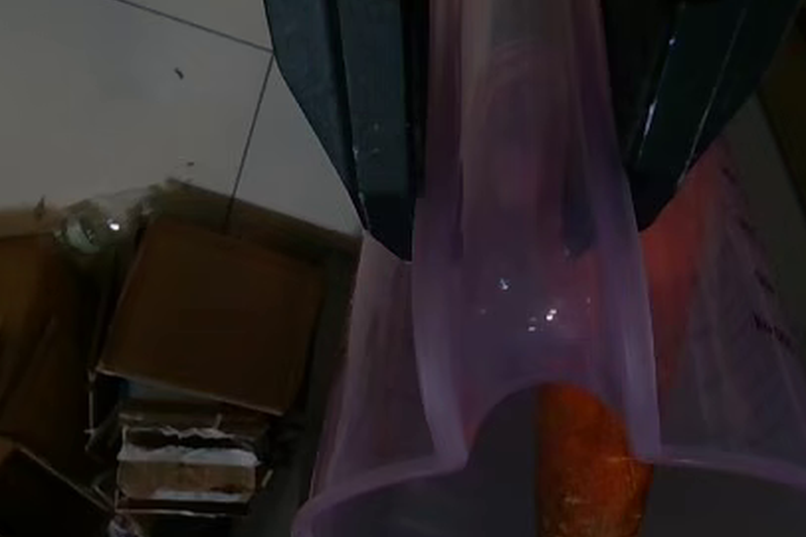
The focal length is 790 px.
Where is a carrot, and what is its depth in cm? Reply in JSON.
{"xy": [593, 488], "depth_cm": 11.7}
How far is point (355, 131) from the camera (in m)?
0.077
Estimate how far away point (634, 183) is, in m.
0.083
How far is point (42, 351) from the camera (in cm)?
94.6
